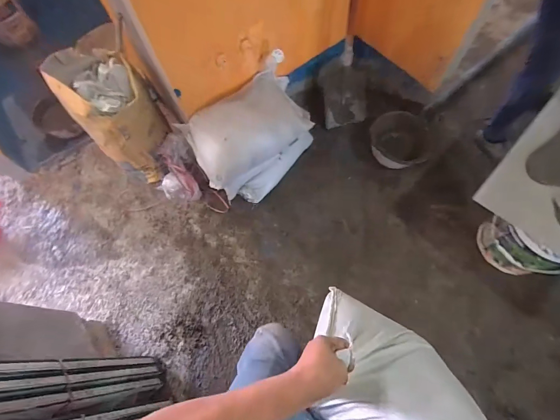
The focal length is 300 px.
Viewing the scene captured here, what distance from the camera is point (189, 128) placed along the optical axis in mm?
1284

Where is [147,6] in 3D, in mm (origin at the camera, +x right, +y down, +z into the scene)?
(-519, -794, 1184)

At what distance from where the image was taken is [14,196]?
1.514 metres

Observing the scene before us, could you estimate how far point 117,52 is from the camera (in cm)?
116.3

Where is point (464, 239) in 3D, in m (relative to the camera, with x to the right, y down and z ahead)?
(0.868, 0.139, 1.427)

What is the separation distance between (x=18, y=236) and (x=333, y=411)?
5.157ft

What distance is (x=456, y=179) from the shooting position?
1.479m

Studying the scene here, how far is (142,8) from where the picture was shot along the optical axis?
1.180 meters

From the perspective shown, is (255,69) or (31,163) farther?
(31,163)

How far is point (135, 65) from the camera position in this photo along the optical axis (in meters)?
1.451

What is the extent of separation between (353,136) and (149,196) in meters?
1.098

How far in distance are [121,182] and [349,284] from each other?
1.169 meters

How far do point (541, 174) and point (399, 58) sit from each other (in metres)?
0.783

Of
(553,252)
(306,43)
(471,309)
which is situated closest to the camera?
(553,252)

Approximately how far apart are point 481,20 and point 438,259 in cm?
93.3

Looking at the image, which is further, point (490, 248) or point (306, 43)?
point (306, 43)

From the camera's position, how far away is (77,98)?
1.032 meters

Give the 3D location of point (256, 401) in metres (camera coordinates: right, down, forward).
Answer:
(-0.027, 0.219, 0.347)

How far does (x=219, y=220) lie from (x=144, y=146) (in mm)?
458

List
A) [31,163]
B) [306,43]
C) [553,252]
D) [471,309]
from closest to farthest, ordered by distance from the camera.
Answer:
[553,252], [471,309], [306,43], [31,163]

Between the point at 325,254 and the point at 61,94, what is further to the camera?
the point at 325,254

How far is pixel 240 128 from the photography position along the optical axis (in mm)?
1209

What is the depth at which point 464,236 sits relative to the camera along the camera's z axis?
56.18 inches
